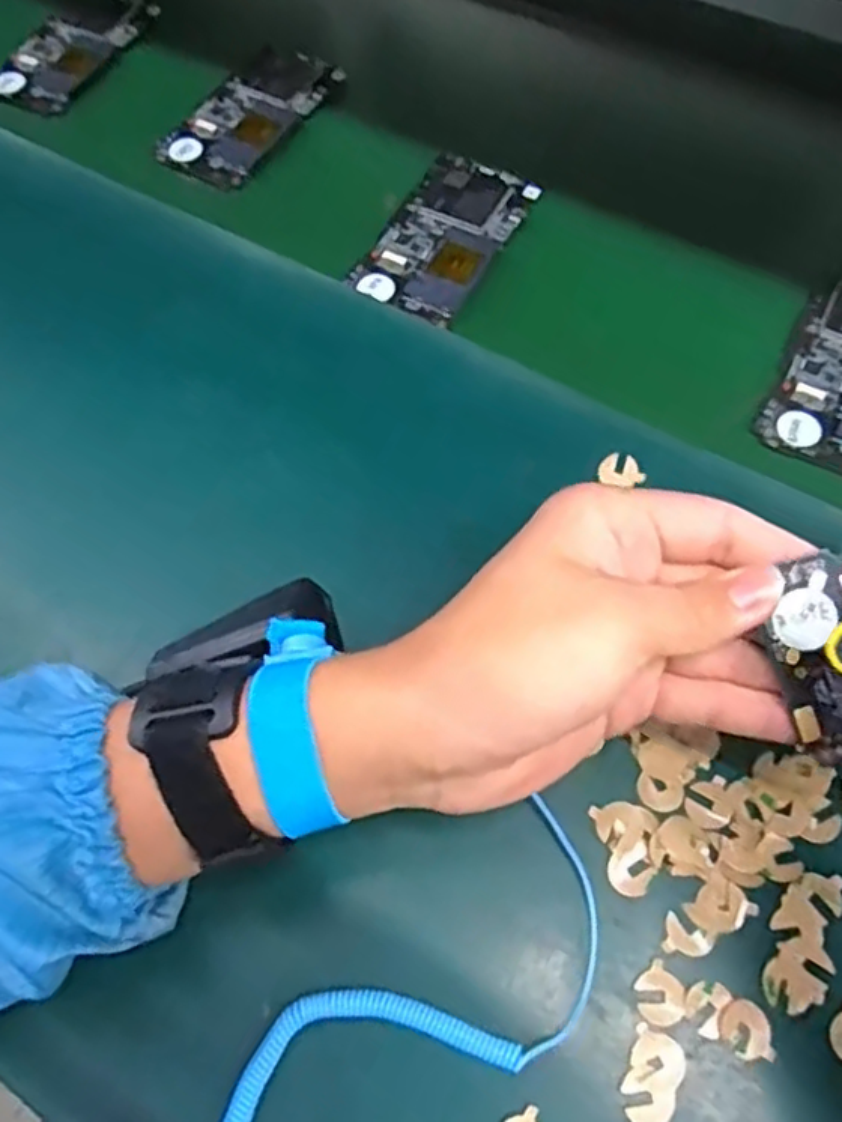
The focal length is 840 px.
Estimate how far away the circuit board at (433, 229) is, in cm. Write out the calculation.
Opposite edges: (496, 169), (395, 306)
Real size ≈ 9.4 cm
Apparent size = √((496 − 395)² + (306 − 169)²) = 170 px
Depth = focal length × real size ÷ apparent size = 840 × 9.4 ÷ 170 = 46.4 cm
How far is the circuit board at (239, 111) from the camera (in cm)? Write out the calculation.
Opposite edges: (190, 177), (310, 56)
Real size ≈ 10.6 cm
Apparent size = √((310 − 190)² + (177 − 56)²) = 170 px
Depth = focal length × real size ÷ apparent size = 840 × 10.6 ÷ 170 = 52.4 cm
